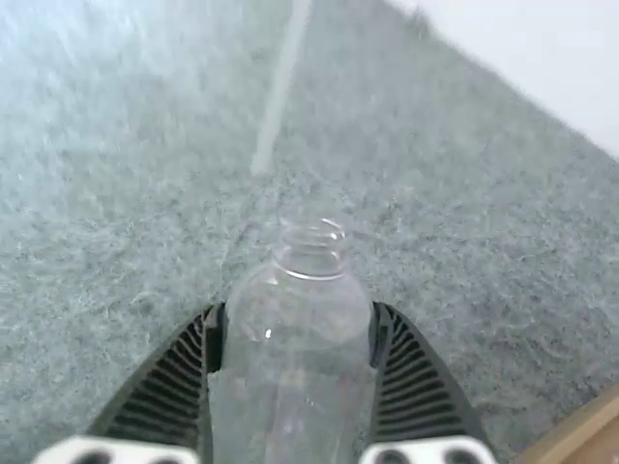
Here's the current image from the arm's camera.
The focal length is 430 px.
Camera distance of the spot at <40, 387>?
19.6 cm

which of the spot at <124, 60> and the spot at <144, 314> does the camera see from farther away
The spot at <124, 60>

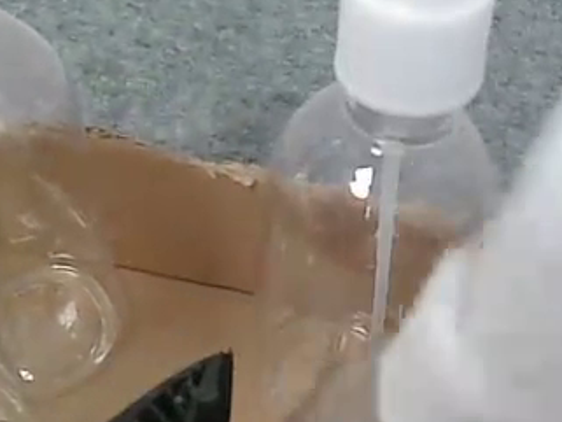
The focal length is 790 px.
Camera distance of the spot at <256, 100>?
36.2 cm

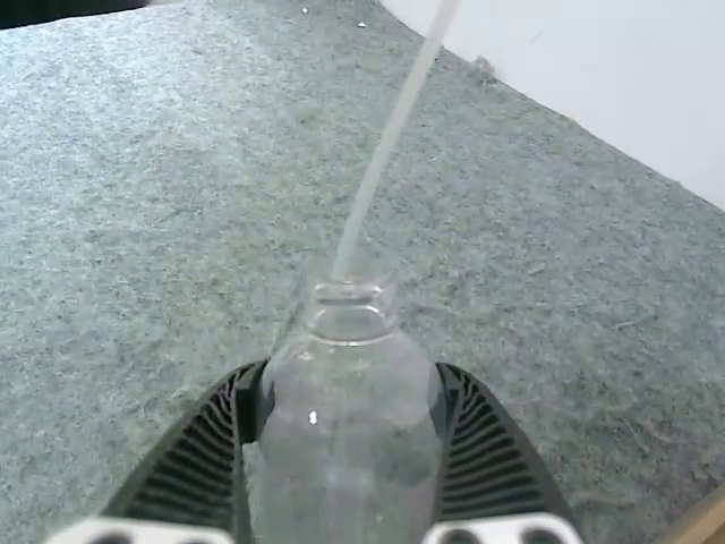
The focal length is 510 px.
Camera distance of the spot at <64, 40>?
39.7 cm

